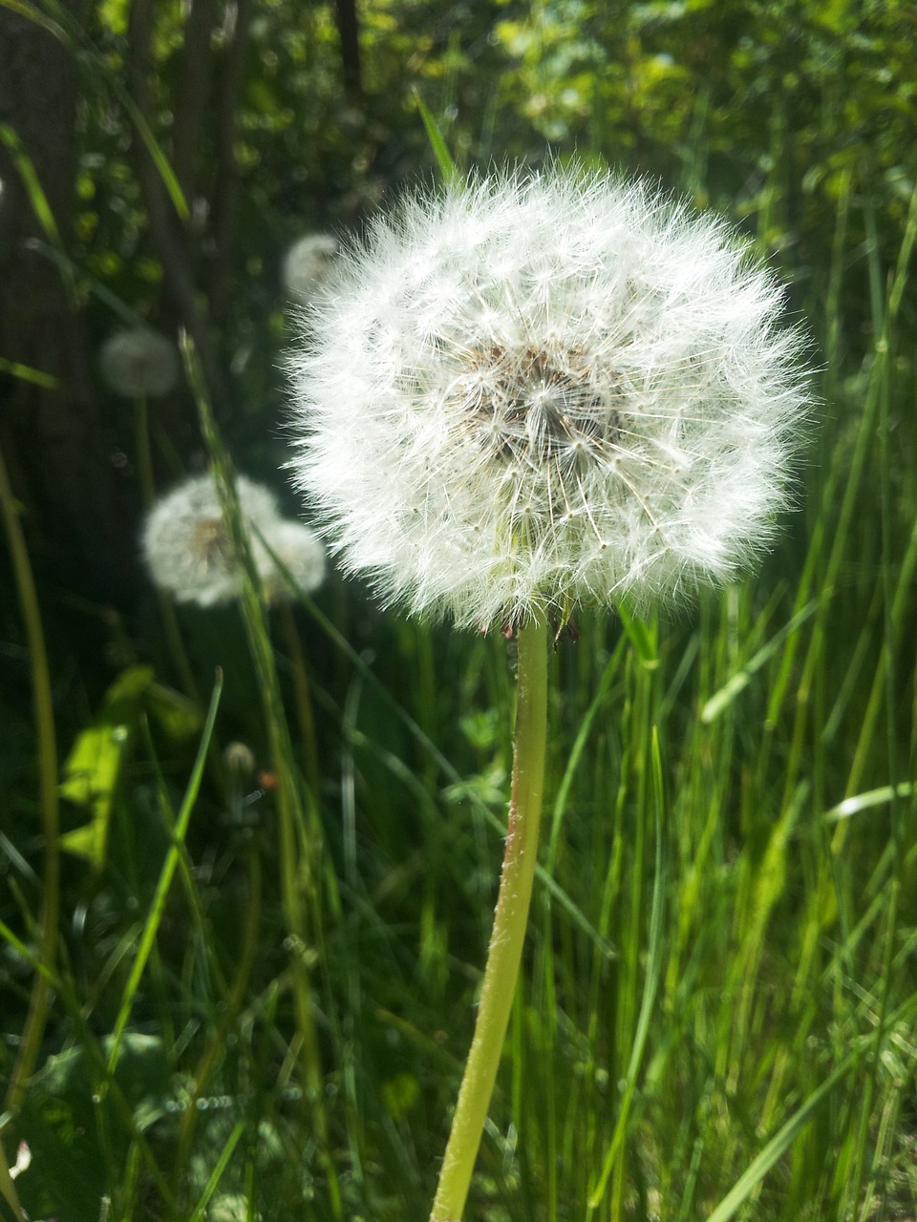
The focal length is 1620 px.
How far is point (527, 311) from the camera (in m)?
0.15
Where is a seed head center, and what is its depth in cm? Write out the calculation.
Pixel: (543, 406)
Edge pixels: (474, 388), (620, 427)
Apparent span = √((620 − 474)² + (427 − 388)²) = 151 px
Real span ≈ 1.4 cm
Distance = focal length × real span / apparent span = 1620 × 1.4 / 151 = 15.0 cm
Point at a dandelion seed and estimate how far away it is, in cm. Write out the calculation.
Pixel: (544, 400)
Edge pixels: (298, 422), (801, 378)
Apparent span = √((801 − 298)² + (422 − 378)²) = 505 px
Real span ≈ 4.8 cm
Distance = focal length × real span / apparent span = 1620 × 4.8 / 505 = 15.4 cm
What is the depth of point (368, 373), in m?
0.16
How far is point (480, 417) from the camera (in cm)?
15.1
